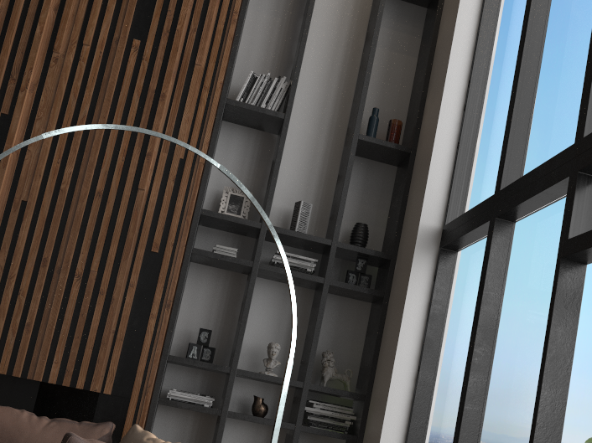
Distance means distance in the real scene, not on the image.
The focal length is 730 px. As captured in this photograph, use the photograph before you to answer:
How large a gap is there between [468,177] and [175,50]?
2137 mm

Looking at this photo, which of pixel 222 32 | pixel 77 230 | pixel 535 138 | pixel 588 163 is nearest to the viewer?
pixel 588 163

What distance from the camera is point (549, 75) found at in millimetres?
4059

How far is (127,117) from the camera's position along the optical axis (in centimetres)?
502

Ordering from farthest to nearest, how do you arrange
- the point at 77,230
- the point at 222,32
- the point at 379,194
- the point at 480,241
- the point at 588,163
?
the point at 379,194 > the point at 222,32 > the point at 77,230 > the point at 480,241 > the point at 588,163

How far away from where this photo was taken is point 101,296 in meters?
4.71

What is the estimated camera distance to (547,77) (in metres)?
4.07

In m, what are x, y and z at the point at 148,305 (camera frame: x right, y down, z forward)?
(-0.95, 0.54, 4.76)

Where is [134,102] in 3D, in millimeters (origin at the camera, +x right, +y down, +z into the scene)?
(-1058, -770, 5036)

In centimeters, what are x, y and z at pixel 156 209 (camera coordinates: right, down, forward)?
(-91, -7, 491)

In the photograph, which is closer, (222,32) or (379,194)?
(222,32)

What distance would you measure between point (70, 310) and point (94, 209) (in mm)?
664

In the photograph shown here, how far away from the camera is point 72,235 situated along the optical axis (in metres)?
4.76

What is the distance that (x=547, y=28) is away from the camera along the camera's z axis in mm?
4263

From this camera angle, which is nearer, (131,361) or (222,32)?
(131,361)

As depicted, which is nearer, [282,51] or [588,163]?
[588,163]

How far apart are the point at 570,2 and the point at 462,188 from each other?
136cm

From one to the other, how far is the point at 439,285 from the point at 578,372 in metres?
19.9

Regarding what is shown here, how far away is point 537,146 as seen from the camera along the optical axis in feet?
13.0

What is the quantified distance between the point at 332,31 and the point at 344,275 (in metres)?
1.92

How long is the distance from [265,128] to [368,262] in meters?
1.26

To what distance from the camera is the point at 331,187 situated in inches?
223

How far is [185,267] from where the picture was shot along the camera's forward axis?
5.00 metres
